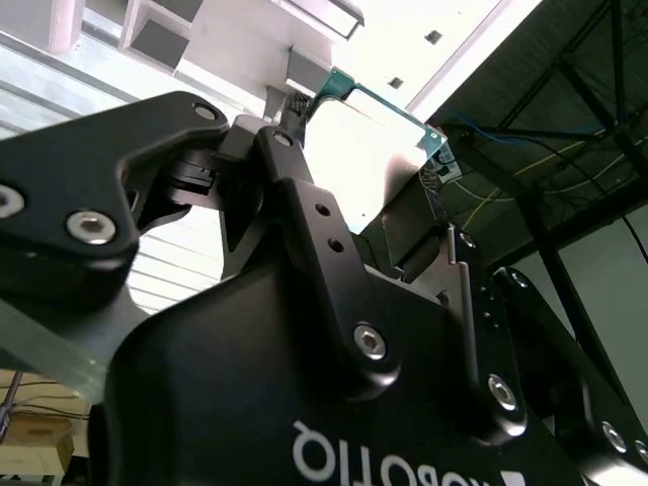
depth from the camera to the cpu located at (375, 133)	145 mm
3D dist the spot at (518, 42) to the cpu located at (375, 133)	1164 mm
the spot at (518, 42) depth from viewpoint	1066 mm
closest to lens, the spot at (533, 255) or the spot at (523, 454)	the spot at (523, 454)
